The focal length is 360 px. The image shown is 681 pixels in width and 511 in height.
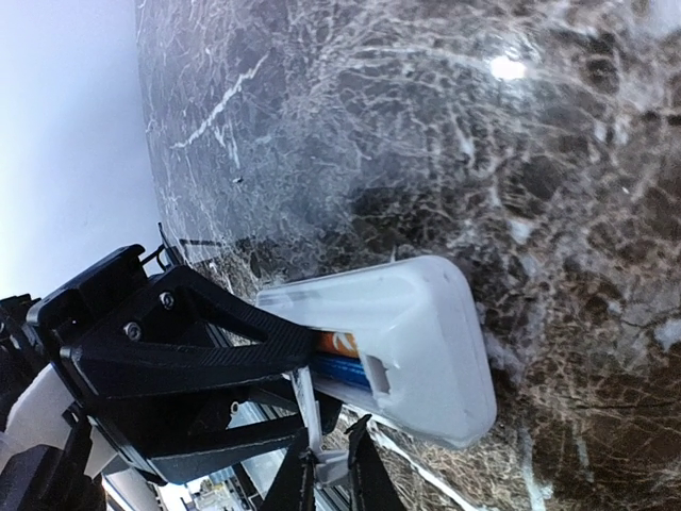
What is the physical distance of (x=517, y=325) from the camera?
73 mm

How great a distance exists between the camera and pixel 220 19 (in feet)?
0.536

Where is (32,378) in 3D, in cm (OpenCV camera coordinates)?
(-16.0, 6.5, 14.3)

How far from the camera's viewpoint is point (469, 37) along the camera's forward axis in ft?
0.203

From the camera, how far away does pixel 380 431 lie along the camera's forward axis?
139 mm

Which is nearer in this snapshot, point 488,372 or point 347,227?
point 488,372

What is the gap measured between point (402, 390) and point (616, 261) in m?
0.057

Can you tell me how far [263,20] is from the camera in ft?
0.418

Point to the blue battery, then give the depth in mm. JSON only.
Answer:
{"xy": [343, 369], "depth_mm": 112}

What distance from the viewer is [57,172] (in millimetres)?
520

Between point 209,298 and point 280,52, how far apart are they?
3.86 inches

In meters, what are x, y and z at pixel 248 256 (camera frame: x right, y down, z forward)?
(-0.050, 0.000, 0.217)

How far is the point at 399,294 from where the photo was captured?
83 millimetres

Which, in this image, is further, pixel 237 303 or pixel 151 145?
pixel 151 145

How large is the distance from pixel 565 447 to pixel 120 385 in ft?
0.428

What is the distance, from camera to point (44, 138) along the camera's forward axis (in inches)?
19.11

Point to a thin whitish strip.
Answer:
[311,421]

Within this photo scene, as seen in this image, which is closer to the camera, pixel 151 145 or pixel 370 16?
pixel 370 16

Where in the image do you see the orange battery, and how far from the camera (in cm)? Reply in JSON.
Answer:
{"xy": [337, 343], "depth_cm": 11.0}

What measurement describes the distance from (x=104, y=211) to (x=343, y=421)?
0.631m
